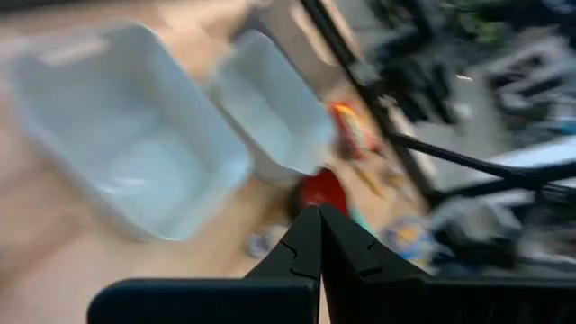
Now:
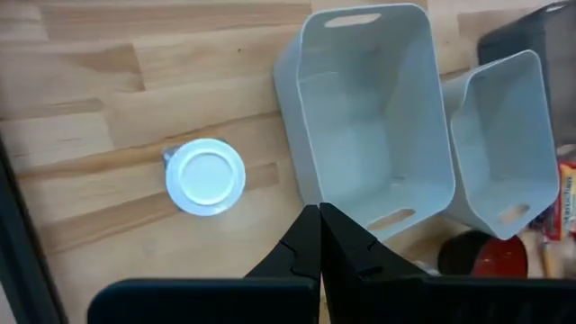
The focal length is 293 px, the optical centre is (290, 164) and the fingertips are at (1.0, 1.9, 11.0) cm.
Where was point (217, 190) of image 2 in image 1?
out of view
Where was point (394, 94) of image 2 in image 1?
[166, 105]
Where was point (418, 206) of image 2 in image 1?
[226, 184]
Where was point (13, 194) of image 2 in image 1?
out of view
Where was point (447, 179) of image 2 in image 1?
[237, 149]
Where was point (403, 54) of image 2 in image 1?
[150, 67]
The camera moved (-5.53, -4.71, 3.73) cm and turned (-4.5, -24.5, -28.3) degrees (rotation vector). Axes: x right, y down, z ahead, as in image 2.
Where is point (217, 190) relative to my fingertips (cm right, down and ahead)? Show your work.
In image 1: out of view, so can't triangulate
Depth by eye: about 16.5 cm
Right of the camera = (x - centre x) * depth / focal length = (217 - 290) * 16.5 / 293 = -4.1 cm
Down from the camera = (y - centre y) * depth / focal length = (190 - 164) * 16.5 / 293 = 1.5 cm
Offset = (right, down, depth) - fingertips = (-4.1, 1.5, 16.5) - (1.0, 1.9, 11.0) = (-5.1, -0.4, 5.5) cm
Would closing now pinch that exact spot? no
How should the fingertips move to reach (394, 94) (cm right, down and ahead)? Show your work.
In image 1: (166, 105)
Lens distortion: small
Without the rotation = (166, 105) rotated by (4.5, 24.5, 28.3) degrees = (338, 65)
Disparity in x = 338 - 394 = -56 px
Pixels from centre = 338 - 290 = 48 px
Depth = (focal length * move right - pixels from centre * move ahead) / disparity = (293 * (-5.53) - 48 * 3.73) / (-56) = (-1620.29 - 179.04) / (-56) = -1799.33 / (-56) = 32.1 cm
Right of the camera = (x - centre x) * depth / focal length = (394 - 290) * 32.1 / 293 = 11.4 cm
Down from the camera = (y - centre y) * depth / focal length = (94 - 164) * 32.1 / 293 = -7.7 cm
Offset = (right, down, depth) - fingertips = (11.4, -7.7, 32.1) - (1.0, 1.9, 11.0) = (10.4, -9.6, 21.1) cm
Would closing now pinch that exact spot? no
